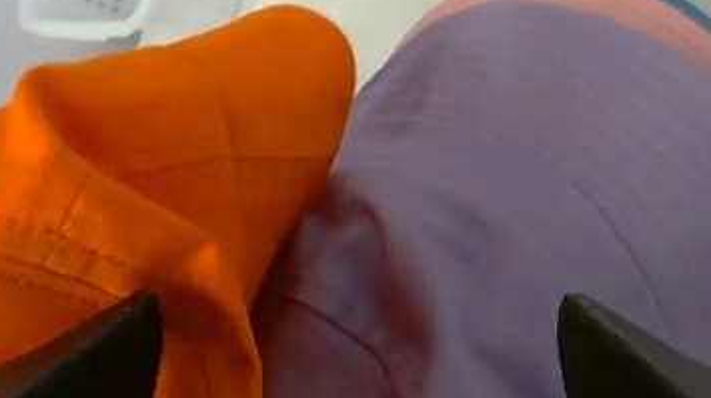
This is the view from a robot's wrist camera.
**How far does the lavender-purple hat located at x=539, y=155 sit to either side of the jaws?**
Right 5.1 centimeters

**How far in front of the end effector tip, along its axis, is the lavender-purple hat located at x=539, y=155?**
7.4 centimeters

